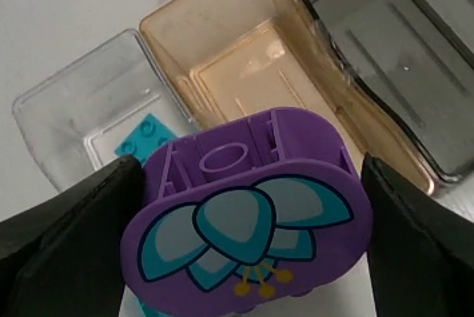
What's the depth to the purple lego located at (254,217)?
Approximately 4.7 inches.
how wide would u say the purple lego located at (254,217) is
2.2 inches, roughly.
